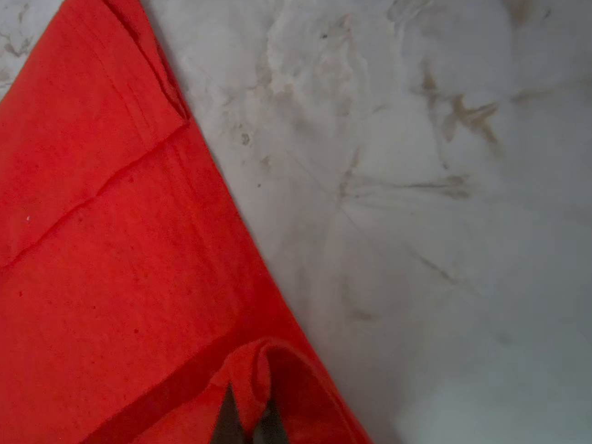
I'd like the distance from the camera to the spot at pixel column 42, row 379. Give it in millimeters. 143 mm
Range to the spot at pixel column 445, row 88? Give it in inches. 4.3 in
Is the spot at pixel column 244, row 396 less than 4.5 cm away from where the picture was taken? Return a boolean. False
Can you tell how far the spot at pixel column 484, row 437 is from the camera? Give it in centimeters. 10.1 cm
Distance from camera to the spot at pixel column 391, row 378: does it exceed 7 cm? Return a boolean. True
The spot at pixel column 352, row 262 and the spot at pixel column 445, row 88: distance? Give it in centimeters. 6.1 cm
